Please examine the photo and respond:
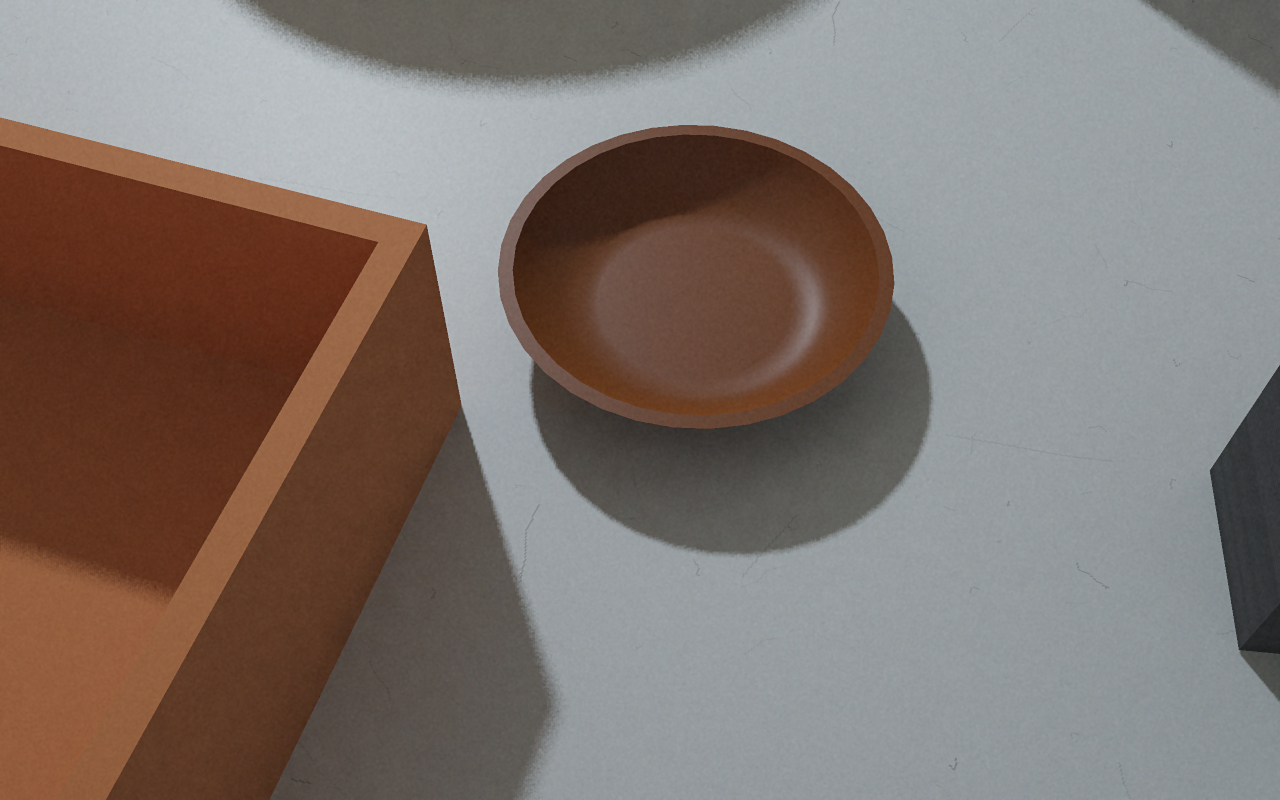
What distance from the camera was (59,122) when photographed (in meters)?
0.315

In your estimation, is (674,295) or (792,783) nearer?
(792,783)

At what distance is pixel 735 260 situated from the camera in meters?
0.285

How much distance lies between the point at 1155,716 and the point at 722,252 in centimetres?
12.5

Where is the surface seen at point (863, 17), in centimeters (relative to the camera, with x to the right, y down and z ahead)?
(5.6, -9.6, 33.6)

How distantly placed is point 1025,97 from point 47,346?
0.226m

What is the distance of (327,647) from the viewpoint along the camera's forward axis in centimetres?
23.1

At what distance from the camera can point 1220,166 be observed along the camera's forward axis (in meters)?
0.307

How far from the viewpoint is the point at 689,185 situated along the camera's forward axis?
0.962ft

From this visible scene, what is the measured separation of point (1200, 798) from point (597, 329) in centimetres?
14.0

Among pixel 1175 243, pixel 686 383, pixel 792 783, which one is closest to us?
pixel 792 783

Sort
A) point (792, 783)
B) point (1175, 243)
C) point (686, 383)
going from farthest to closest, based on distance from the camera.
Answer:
point (1175, 243)
point (686, 383)
point (792, 783)

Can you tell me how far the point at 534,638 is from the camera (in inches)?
9.46

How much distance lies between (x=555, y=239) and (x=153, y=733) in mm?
139

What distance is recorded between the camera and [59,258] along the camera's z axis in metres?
0.261

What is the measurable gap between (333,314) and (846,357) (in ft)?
0.317

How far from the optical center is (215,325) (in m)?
0.262

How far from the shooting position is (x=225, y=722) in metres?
0.199

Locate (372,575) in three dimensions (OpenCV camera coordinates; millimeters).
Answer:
(-49, 32, 244)

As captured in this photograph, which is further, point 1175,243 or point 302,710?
point 1175,243

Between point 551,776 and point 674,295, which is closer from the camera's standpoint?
point 551,776

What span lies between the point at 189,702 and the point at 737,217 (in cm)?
15.8

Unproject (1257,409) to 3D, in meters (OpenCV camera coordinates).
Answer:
(0.110, 0.002, 0.239)
